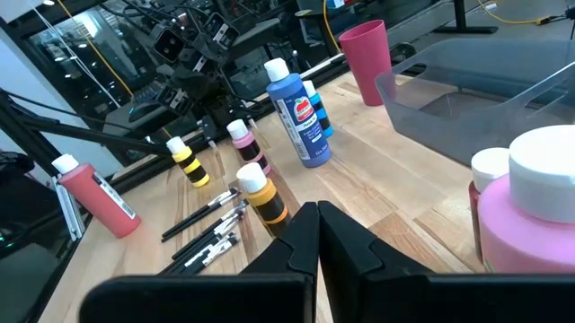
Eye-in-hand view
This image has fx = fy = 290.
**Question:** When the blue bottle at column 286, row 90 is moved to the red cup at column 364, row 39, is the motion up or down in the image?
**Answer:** up

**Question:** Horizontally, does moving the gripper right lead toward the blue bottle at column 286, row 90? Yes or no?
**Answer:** no

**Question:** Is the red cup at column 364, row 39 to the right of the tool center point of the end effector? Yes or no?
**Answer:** yes

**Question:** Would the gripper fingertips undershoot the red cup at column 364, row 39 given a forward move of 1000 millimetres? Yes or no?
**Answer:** no

